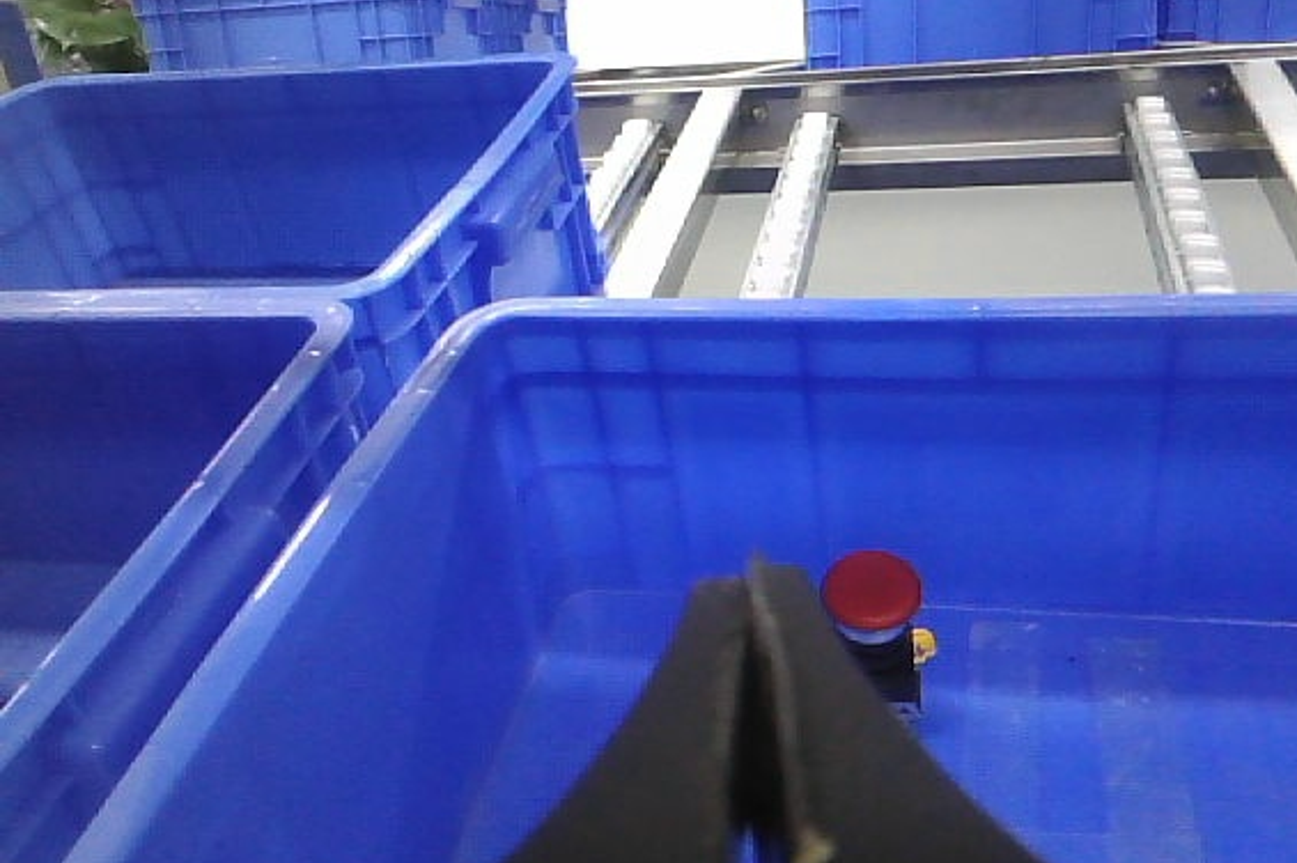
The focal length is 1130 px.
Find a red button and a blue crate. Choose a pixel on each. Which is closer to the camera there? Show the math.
Red button: pixel (868, 588), depth ≈ 43.5 cm
Blue crate: pixel (350, 19), depth ≈ 152.6 cm
Depths: 43.5 < 152.6
Closer: red button
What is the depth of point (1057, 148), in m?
1.063
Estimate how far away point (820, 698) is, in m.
0.087
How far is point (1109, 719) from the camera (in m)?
0.462
